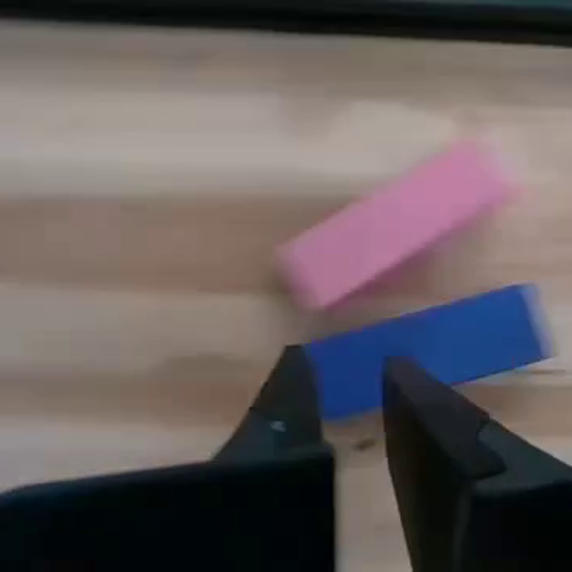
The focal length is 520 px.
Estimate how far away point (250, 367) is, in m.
0.172
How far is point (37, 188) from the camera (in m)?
0.180
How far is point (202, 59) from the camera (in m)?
0.190
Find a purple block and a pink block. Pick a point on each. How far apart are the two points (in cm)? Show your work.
Purple block: pixel (428, 343), depth ~ 16.1 cm
Pink block: pixel (396, 223), depth ~ 17.0 cm
Offset in the image plane ~ 4.0 cm
Depth offset = 17.0 - 16.1 = 0.9 cm
Total distance = sqrt(offset in the image plane**2 + depth offset**2) = sqrt(4.0**2 + 0.9**2) = 4.1 cm
